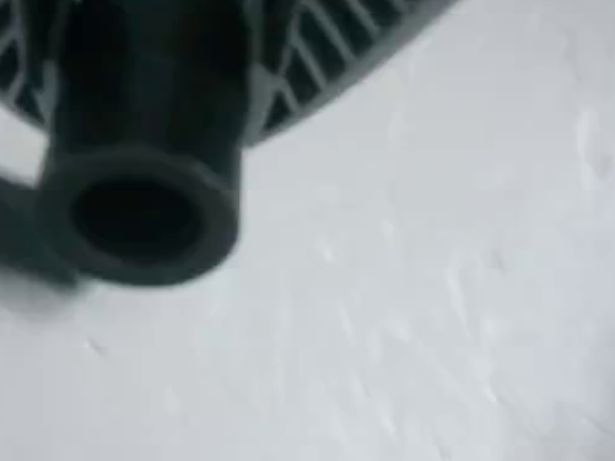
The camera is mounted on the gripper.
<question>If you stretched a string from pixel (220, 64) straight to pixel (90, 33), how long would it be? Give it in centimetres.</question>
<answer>1.9 centimetres.</answer>
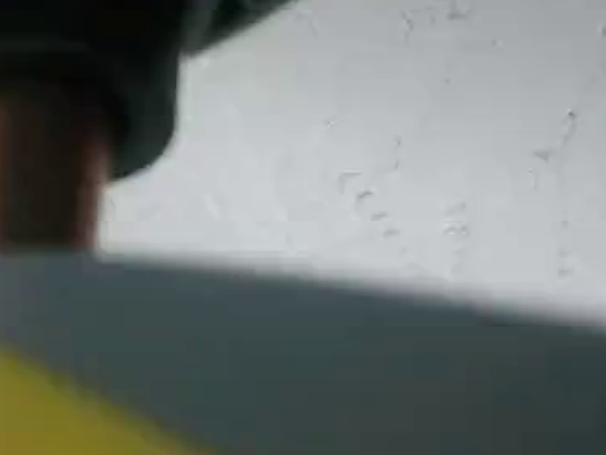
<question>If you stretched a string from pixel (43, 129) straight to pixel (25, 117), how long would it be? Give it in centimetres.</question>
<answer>0.2 centimetres.</answer>
